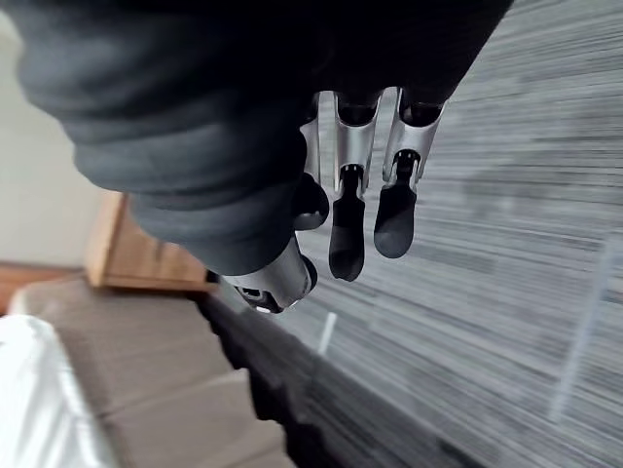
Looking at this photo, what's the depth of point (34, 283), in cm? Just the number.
99.5
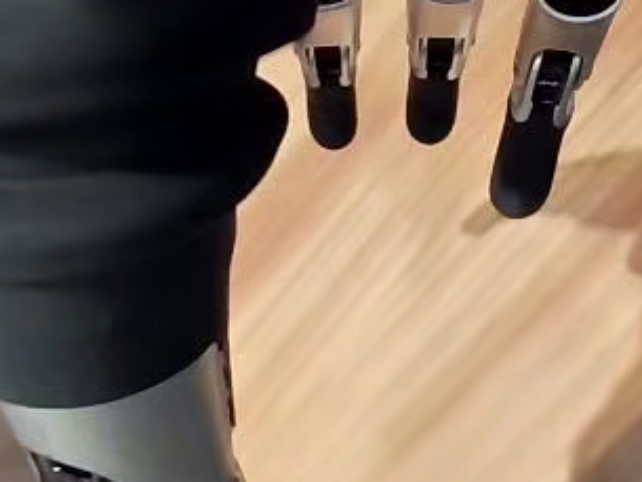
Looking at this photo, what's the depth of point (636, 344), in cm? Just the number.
19.2
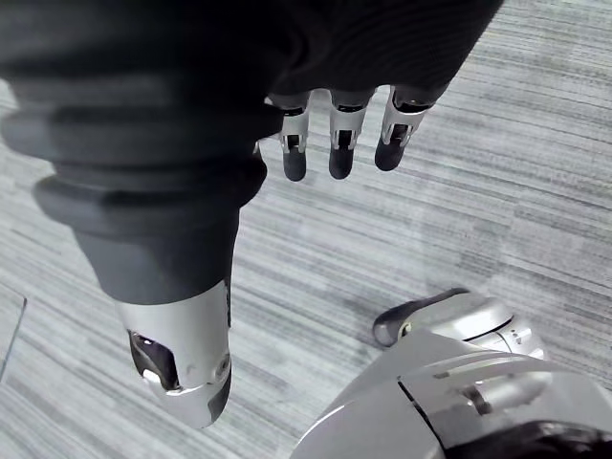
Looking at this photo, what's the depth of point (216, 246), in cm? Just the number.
6.1
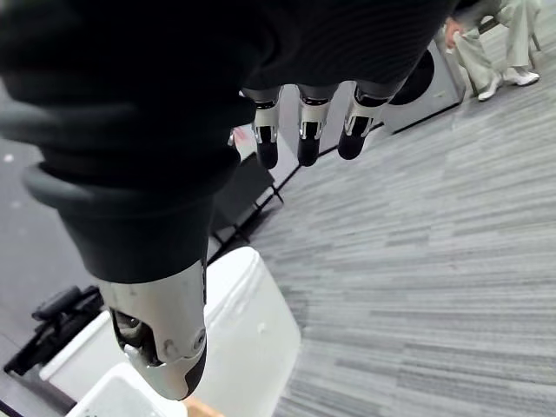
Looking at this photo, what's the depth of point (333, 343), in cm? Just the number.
90.7
